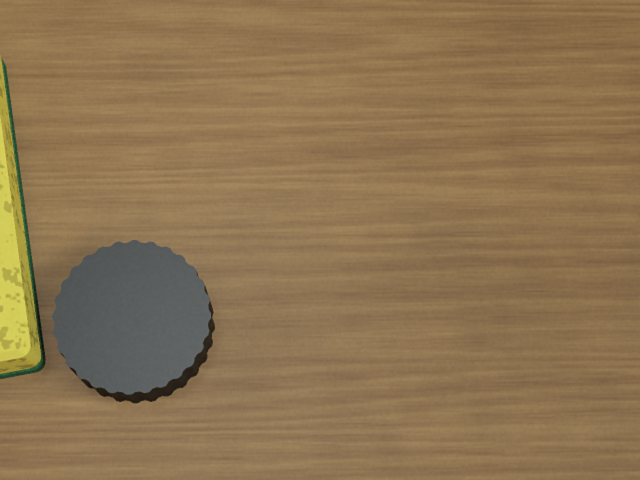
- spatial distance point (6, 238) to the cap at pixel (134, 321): 4 centimeters
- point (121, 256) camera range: 39 centimeters
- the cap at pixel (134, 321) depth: 38 centimeters
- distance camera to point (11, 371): 38 centimeters
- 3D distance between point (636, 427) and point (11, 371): 19 centimeters
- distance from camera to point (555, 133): 41 centimeters
